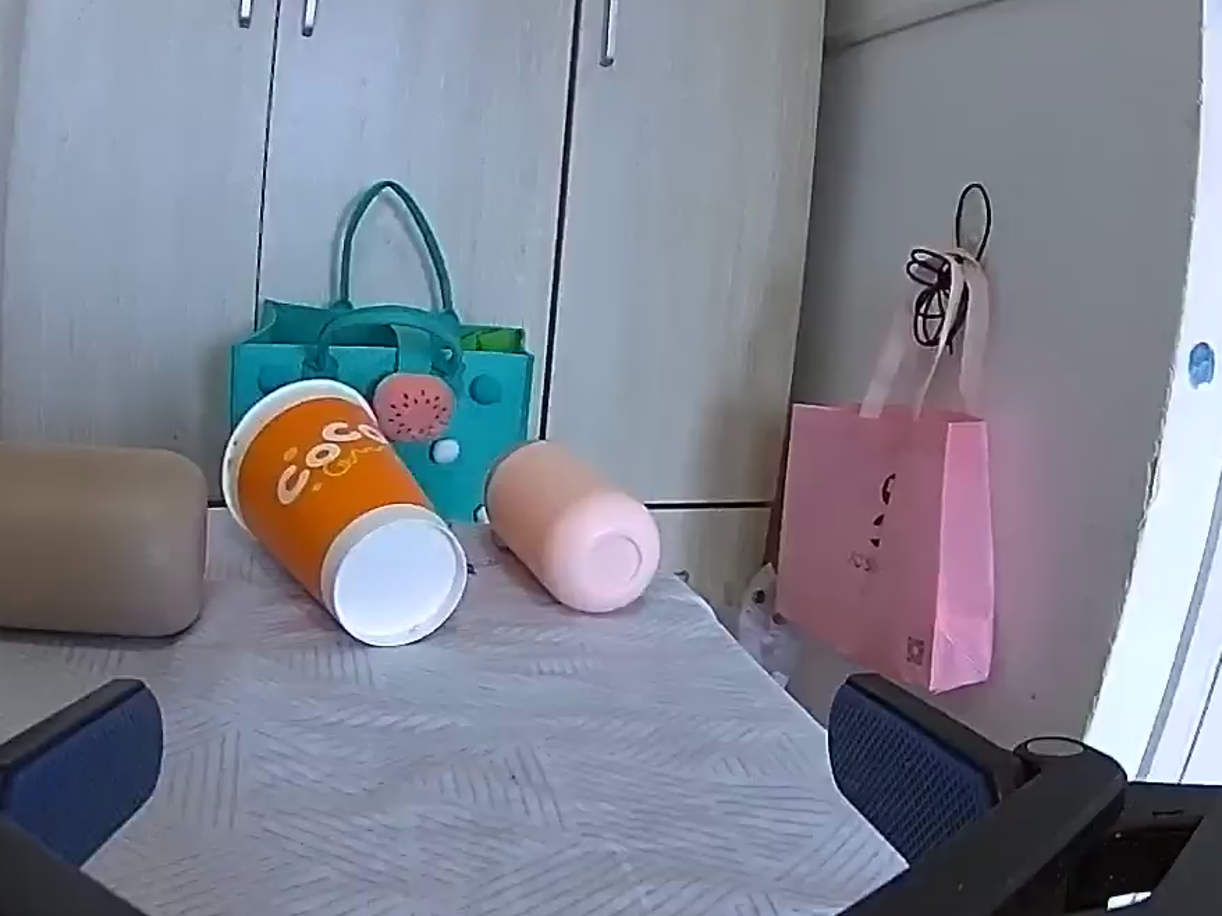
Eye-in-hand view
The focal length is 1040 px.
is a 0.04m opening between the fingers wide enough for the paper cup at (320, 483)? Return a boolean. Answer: false
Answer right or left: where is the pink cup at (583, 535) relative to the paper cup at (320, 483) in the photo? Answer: right
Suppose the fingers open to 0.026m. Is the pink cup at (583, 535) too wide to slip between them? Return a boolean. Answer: true
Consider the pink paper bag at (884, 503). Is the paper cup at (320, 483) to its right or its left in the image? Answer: left
